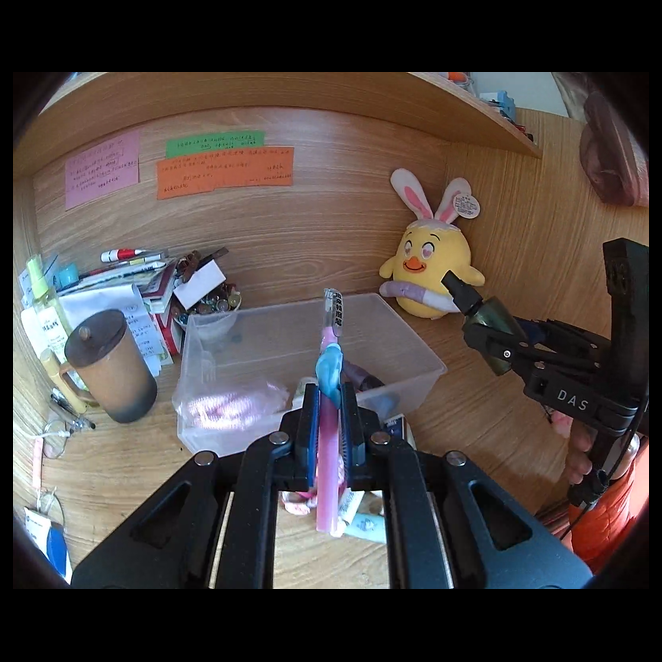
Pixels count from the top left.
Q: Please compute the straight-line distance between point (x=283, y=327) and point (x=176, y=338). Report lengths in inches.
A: It comes to 6.3 inches.
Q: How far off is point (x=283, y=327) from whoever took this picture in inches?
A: It's about 12.9 inches away.
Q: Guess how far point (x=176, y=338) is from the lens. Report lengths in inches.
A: It's about 11.8 inches away.
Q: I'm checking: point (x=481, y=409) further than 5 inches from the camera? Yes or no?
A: Yes.
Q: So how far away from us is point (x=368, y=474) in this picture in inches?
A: About 2.7 inches from the camera.
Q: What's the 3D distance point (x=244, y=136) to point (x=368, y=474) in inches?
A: ~15.5 inches
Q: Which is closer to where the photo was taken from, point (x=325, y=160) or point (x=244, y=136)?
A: Point (x=244, y=136) is closer.
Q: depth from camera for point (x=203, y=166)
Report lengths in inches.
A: Its depth is about 10.1 inches.
